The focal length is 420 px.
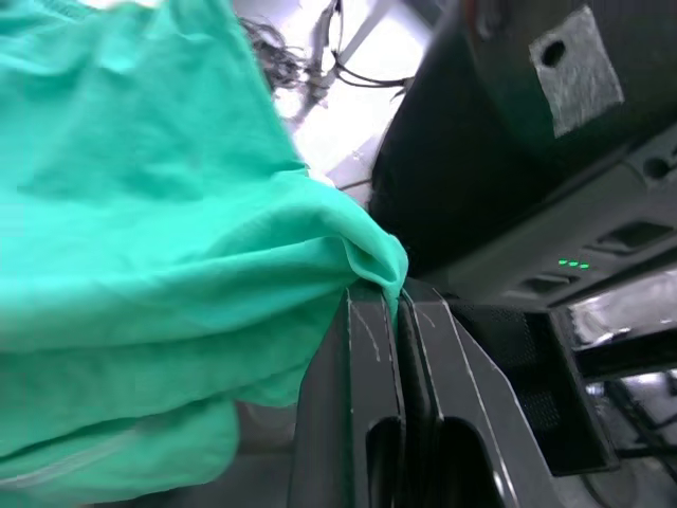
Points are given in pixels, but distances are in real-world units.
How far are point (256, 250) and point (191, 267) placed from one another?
1.6 cm

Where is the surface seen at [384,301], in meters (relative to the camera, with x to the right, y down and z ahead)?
(0.009, 0.009, 0.079)

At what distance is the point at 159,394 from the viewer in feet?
0.388

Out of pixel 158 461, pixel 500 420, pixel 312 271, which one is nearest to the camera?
pixel 500 420

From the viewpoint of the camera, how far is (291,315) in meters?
0.111

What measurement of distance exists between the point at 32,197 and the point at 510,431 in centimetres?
18.8

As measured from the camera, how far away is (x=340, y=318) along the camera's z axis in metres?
0.075

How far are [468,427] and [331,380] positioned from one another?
0.82 inches

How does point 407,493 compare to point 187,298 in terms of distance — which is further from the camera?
point 187,298

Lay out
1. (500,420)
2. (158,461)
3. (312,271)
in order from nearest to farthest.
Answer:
(500,420)
(312,271)
(158,461)

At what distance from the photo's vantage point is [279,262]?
0.307 feet

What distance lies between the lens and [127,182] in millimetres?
180

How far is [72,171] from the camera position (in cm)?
17.8

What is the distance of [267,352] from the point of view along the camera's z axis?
0.367ft

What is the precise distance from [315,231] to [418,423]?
0.046 metres

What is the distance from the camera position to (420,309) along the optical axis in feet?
0.249

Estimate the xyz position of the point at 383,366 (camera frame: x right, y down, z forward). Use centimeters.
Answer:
(0.7, 1.8, 6.5)

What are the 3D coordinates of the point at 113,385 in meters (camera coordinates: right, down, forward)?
(-0.064, 0.038, 0.118)

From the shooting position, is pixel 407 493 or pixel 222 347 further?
pixel 222 347

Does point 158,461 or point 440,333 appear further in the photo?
point 158,461

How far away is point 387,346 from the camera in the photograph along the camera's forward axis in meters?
0.069

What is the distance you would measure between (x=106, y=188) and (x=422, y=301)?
0.512 ft

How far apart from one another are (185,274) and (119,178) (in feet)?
0.358
